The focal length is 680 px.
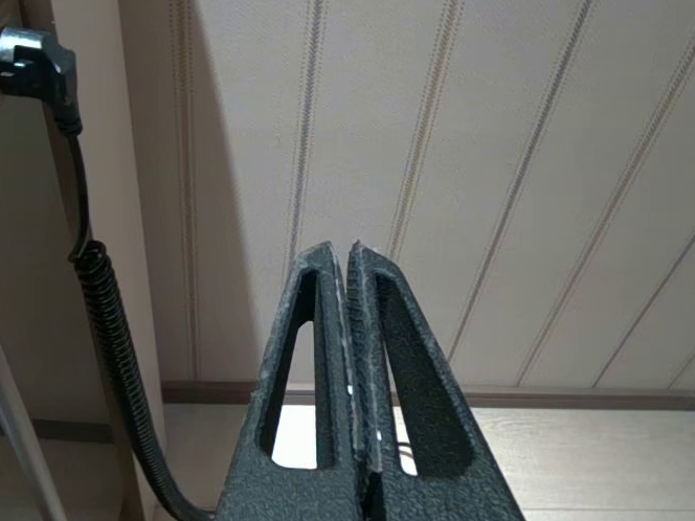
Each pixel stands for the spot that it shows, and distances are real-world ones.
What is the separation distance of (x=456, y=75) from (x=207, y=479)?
692 millimetres

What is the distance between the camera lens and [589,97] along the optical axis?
721mm

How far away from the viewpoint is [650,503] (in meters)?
1.063

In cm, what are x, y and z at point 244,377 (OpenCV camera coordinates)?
(-16.6, 18.6, 106.5)

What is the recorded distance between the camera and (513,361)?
3.554 feet

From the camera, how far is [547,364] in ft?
3.591

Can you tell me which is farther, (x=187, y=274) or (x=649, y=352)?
(x=649, y=352)

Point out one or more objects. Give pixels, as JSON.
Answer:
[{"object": "black coiled cable", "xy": [104, 296]}]

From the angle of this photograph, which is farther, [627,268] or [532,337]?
[532,337]

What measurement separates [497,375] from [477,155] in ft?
1.528

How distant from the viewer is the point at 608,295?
0.973 meters

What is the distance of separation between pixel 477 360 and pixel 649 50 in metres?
0.534

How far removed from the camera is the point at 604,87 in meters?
0.714

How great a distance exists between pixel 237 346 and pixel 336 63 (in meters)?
0.494

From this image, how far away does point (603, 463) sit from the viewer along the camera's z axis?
3.614 feet

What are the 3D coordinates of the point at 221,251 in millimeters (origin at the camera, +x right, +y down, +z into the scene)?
(-161, -12, 850)

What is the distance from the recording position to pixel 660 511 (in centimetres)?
105.7
